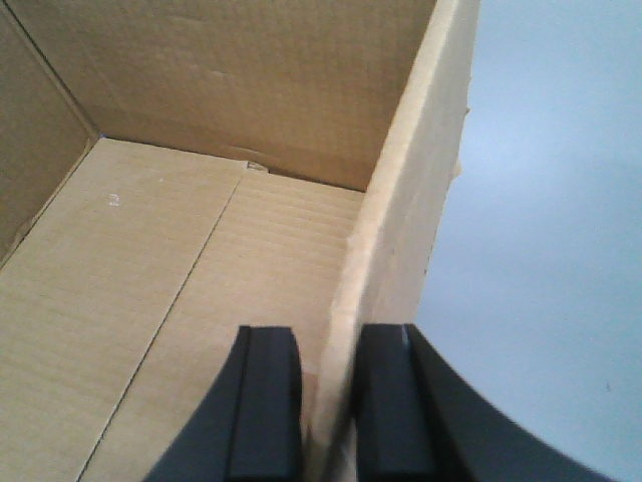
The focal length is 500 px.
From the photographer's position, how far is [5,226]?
34.7 centimetres

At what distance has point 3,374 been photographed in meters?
0.304

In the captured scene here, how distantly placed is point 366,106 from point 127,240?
191 mm

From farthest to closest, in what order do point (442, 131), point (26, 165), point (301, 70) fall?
point (26, 165) > point (301, 70) > point (442, 131)

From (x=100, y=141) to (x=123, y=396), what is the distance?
212 millimetres

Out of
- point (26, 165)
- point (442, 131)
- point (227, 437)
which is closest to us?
point (227, 437)

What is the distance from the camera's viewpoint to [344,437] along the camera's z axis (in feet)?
0.318

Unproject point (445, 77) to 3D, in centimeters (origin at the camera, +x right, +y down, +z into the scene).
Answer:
(3.8, -4.4, 14.9)

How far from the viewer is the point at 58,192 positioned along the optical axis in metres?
0.380

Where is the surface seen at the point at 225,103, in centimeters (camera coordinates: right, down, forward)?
(-6.2, -7.9, 32.4)

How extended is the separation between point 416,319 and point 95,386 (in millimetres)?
221

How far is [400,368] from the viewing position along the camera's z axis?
0.298 ft

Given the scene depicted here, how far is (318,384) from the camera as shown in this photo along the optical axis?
0.089 metres

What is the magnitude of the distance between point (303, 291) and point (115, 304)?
0.400 ft

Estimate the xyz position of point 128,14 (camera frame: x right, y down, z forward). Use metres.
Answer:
(-0.111, -0.123, 0.291)

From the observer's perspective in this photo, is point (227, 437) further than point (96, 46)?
No

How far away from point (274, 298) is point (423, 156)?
0.190 m

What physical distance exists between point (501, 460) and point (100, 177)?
0.379 metres

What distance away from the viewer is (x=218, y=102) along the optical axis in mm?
326

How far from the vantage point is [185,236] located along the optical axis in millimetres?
344

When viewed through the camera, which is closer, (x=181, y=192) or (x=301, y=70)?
(x=301, y=70)

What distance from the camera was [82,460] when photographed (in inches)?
10.76
